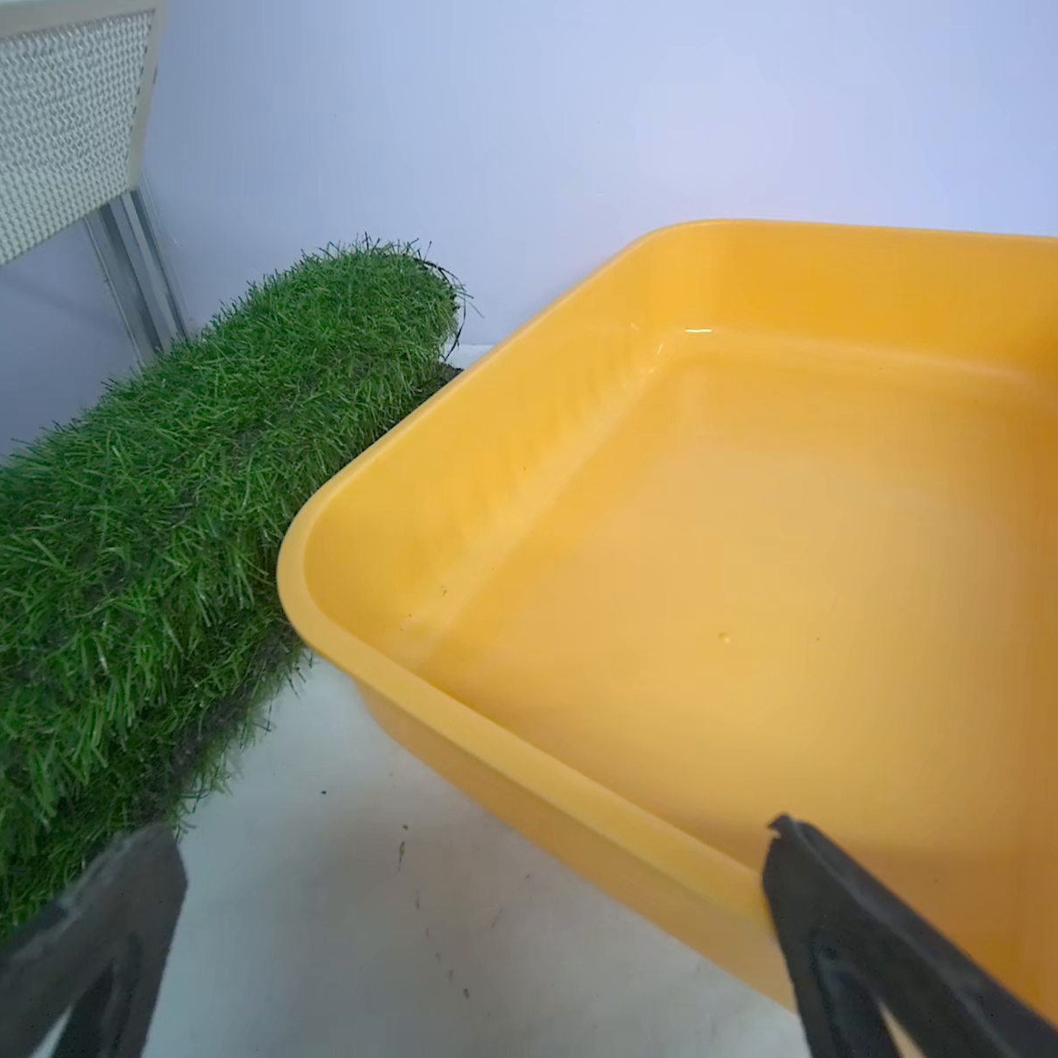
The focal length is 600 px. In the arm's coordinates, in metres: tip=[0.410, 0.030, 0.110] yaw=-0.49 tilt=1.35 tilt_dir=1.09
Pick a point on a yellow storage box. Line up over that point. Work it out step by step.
Yellow storage box: at (860, 531)
Going straight down, the gripper lands at: (496, 1019)
Error right in the picture ~ 0.166 m
Error up in the picture ~ 0.160 m
Picture right, in the arm's axes = (cos(yaw), sin(yaw)) = (cos(-0.49), sin(-0.49)) = (0.882, -0.471)
Picture up, in the arm's axes = (-sin(yaw), cos(yaw)) = (0.471, 0.882)
Move = error right * picture right + error up * picture up = 0.166 * (0.882, -0.471) + 0.160 * (0.471, 0.882) = (0.222, 0.063) m
Target = tip + move = (0.410, 0.030) + (0.222, 0.063) = (0.632, 0.093) m
Distance to move = sqrt(0.222**2 + 0.063**2) = 0.231 m
Lined up already (within 0.02 m)? 0.231 >= 0.02, so no
